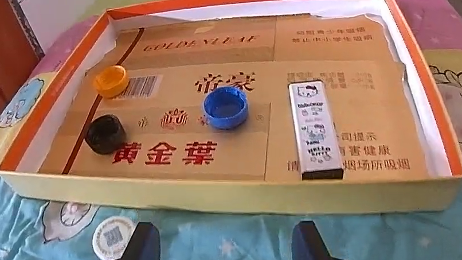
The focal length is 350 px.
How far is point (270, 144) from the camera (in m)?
0.23
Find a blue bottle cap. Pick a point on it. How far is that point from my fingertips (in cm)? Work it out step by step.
Where the fingertips would meet: at (231, 236), depth: about 12.9 cm
Blue bottle cap: at (224, 104), depth: about 25.7 cm
Ahead = object depth - fingertip depth = 25.7 - 12.9 = 12.8 cm
Right of the fingertips: about -0.4 cm
Down from the fingertips: about -6.2 cm
Straight-line distance = sqrt(ahead^2 + right^2 + down^2) = sqrt(12.8^2 + (-0.4)^2 + (-6.2)^2) = 14.2 cm
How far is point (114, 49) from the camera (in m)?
0.36
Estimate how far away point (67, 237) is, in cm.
20.8
